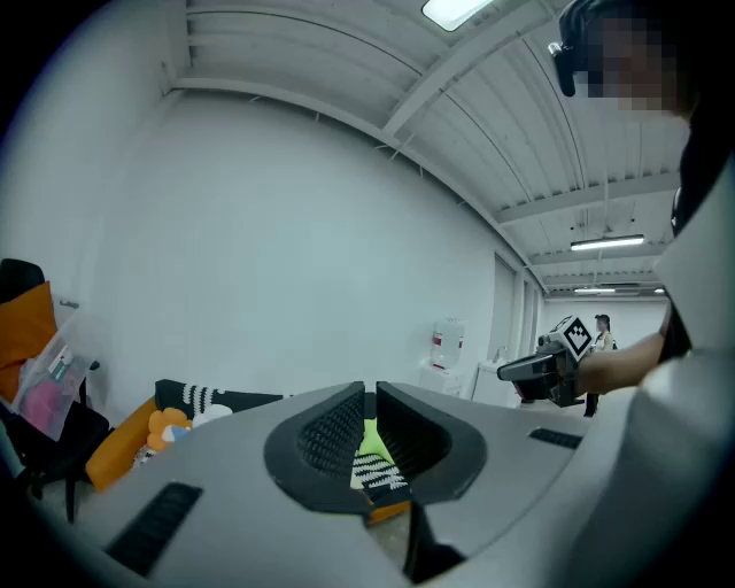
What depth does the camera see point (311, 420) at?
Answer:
0.065 meters
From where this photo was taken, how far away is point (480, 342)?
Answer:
2.083 meters
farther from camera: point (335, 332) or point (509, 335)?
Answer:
point (509, 335)
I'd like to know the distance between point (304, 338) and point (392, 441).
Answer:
1.076 meters
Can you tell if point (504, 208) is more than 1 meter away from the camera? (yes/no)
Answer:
yes
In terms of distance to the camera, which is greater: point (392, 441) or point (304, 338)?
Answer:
point (304, 338)
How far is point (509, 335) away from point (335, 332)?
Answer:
3.753 meters
